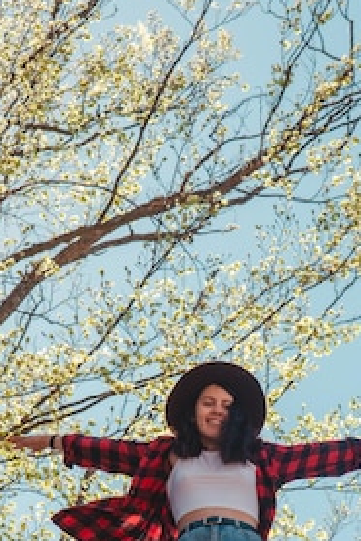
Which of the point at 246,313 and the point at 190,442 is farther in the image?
the point at 246,313

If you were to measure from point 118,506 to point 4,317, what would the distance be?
27.6 feet

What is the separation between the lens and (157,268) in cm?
1613

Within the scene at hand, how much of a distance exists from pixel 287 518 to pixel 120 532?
1025 centimetres

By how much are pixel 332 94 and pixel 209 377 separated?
974 cm

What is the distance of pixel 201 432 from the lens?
722 cm

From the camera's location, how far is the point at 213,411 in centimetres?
724

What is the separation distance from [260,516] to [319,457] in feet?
1.50

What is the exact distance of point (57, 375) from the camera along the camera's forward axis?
14784mm

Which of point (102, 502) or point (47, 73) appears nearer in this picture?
point (102, 502)

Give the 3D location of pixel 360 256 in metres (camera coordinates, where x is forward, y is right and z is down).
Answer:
(17.00, 2.17, -0.16)

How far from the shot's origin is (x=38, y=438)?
7.19m

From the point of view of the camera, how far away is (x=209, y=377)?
24.5 feet

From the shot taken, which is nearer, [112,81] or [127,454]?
[127,454]

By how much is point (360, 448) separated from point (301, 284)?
9217 millimetres

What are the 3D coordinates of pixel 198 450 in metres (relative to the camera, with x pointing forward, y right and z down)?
(7.16, 0.09, 0.93)

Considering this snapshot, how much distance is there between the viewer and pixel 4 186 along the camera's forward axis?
1529cm

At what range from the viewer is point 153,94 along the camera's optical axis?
1720cm

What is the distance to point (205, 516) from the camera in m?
6.85

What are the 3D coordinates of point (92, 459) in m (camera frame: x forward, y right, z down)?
(7.28, -0.46, 1.00)

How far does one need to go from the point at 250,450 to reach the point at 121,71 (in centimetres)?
1047
